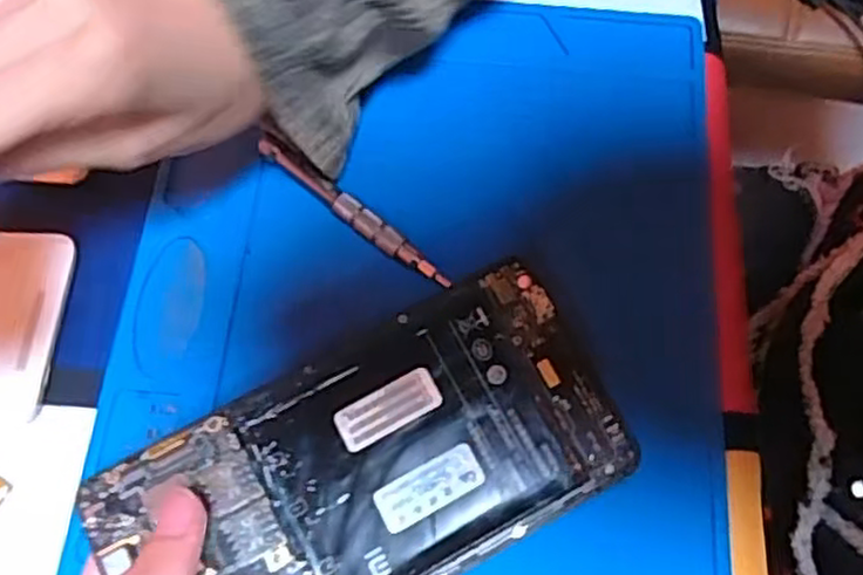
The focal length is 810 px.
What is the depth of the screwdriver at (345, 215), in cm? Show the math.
Edge pixels: (259, 139), (447, 288)
Actual span parallel to the image plane ≈ 9.6 cm
Apparent span = √((447 − 259)² + (288 − 139)²) = 240 px
Depth = focal length × actual span ÷ apparent span = 810 × 9.6 ÷ 240 = 32.4 cm
